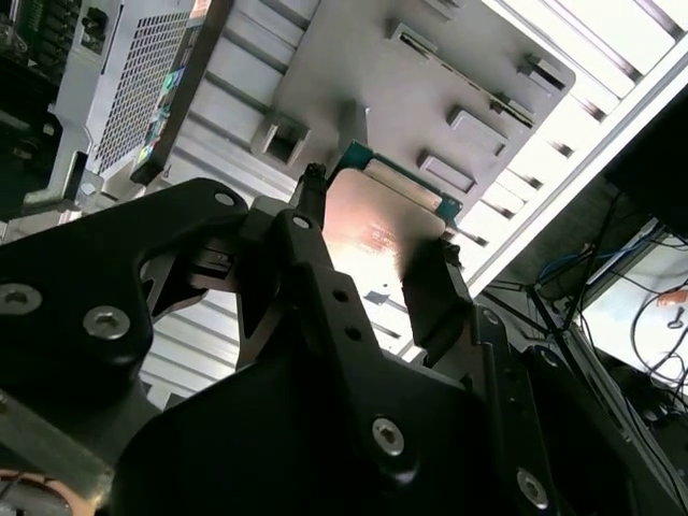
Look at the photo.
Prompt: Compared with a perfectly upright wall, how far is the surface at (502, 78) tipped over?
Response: Approx. 88°.

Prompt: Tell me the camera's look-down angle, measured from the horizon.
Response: Approx. 57°.

